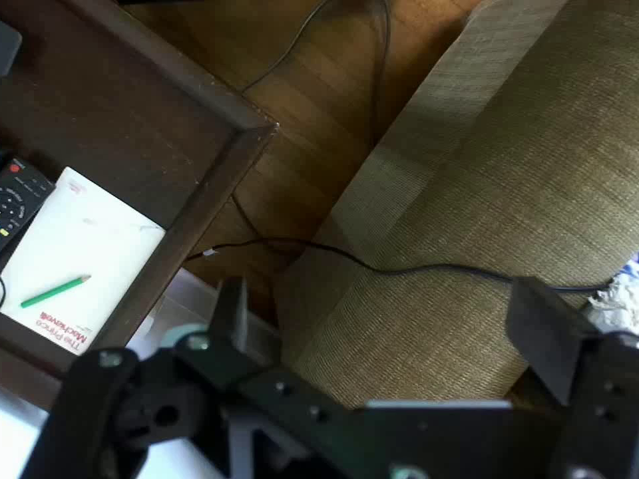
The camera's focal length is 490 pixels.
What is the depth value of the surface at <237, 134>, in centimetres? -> 51.3cm.
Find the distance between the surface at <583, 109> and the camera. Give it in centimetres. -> Estimated at 52.5cm.
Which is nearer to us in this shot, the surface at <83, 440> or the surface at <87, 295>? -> The surface at <83, 440>.
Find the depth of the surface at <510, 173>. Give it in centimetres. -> Close to 54.1cm.
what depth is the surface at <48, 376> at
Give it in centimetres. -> About 54.8cm from the camera.
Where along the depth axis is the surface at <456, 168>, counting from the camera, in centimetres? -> Somewhere near 58.7cm.
